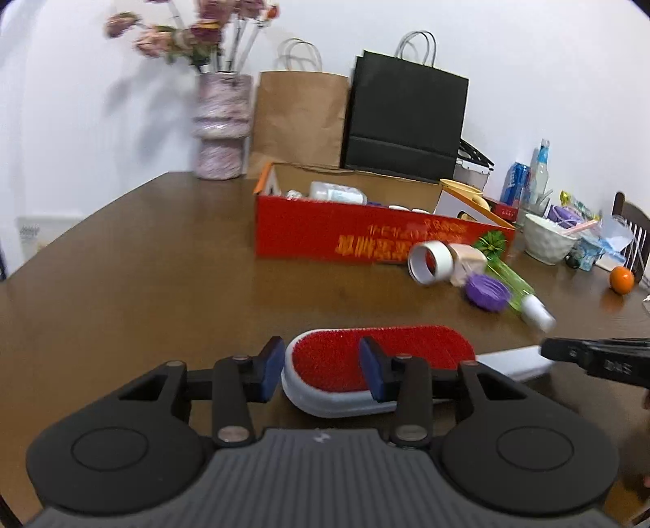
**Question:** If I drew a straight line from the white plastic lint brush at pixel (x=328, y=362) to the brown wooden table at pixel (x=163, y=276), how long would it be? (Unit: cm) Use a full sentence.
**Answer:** The white plastic lint brush at pixel (x=328, y=362) and the brown wooden table at pixel (x=163, y=276) are 20.1 centimeters apart.

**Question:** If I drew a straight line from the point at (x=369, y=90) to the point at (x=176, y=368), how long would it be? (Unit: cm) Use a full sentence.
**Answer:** The point at (x=369, y=90) and the point at (x=176, y=368) are 63.2 centimeters apart.

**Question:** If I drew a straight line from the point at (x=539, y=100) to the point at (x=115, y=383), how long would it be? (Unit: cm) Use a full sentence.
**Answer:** The point at (x=539, y=100) and the point at (x=115, y=383) are 107.8 centimeters apart.

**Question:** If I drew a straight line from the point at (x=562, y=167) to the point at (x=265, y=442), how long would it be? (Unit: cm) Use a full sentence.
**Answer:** The point at (x=562, y=167) and the point at (x=265, y=442) are 110.5 centimeters apart.

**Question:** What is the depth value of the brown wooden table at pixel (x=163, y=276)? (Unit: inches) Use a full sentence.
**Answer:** The camera is separated from the brown wooden table at pixel (x=163, y=276) by 10.5 inches.

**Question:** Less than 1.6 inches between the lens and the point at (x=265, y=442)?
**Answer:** No.

